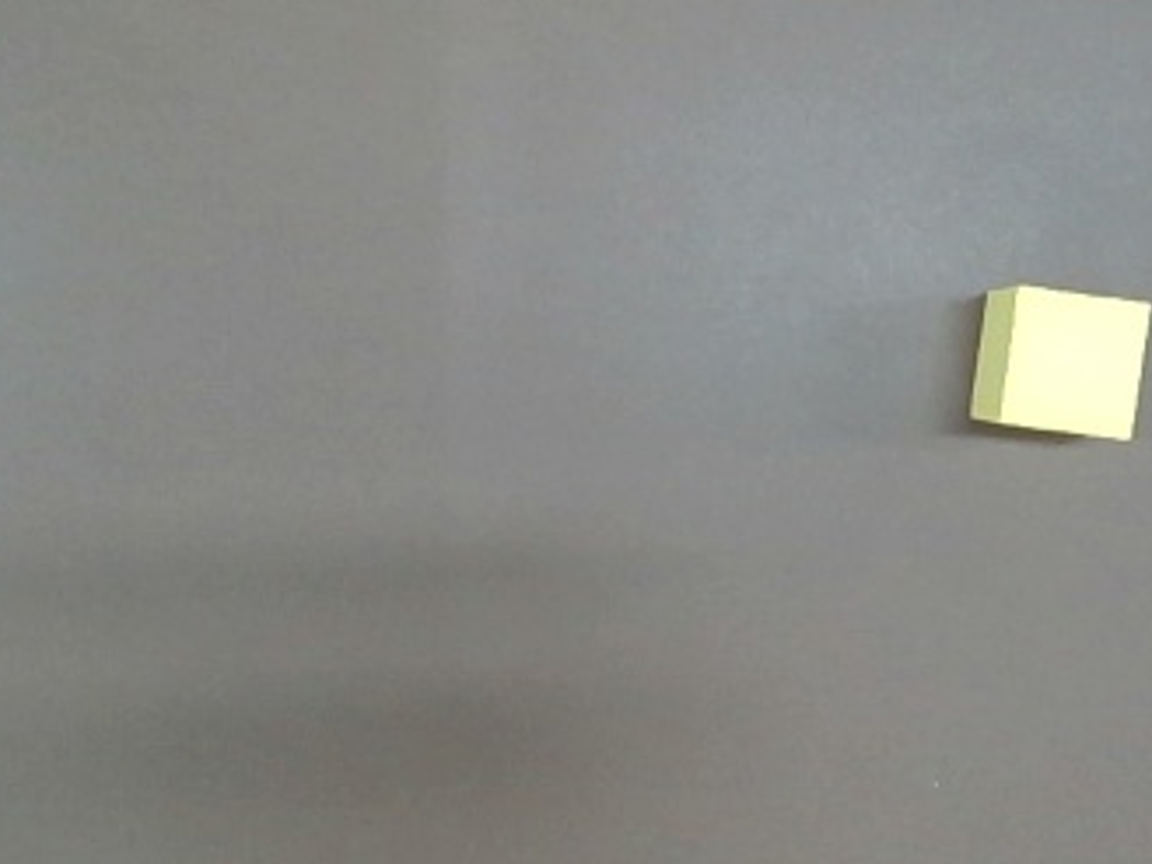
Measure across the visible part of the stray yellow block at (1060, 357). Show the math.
Actual span ≈ 6.3 cm
Edge pixels: (1050, 432), (1070, 290)
Span in pixels = √((1070 − 1050)² + (432 − 290)²) = 143 px
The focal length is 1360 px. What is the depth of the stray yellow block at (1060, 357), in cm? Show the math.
Depth = focal length × actual span / span in pixels = 1360 × 6.3 / 143 = 59.9 cm
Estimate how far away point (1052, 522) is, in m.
0.662
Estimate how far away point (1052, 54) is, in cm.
64.5
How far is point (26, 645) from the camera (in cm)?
65.8
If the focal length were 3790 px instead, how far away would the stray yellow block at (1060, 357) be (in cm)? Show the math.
Depth = focal length × actual span / span in pixels = 3790 × 6.3 / 143 = 167.0 cm
